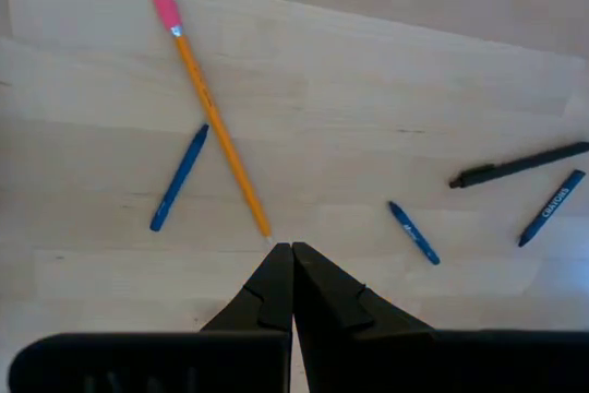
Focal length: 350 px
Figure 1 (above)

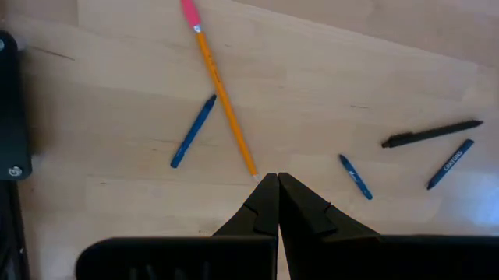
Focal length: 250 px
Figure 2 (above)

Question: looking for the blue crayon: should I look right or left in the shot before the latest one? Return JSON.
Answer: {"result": "left"}

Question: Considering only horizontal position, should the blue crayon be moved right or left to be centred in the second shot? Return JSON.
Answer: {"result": "left"}

